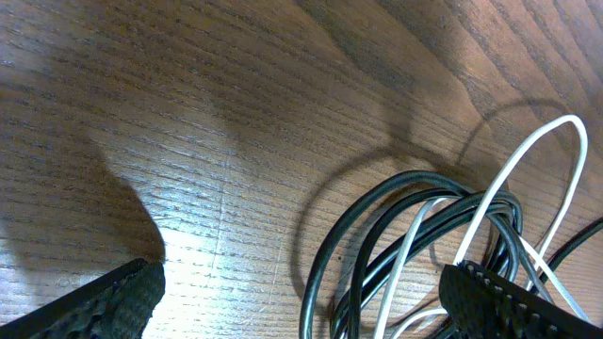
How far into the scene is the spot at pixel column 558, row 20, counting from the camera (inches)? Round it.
5

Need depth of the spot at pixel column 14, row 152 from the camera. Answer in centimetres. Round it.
7

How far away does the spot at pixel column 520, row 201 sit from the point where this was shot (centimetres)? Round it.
17

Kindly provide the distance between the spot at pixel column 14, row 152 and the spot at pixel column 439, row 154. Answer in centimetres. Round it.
14

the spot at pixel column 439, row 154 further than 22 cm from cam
No

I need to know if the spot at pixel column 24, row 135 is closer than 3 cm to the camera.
No

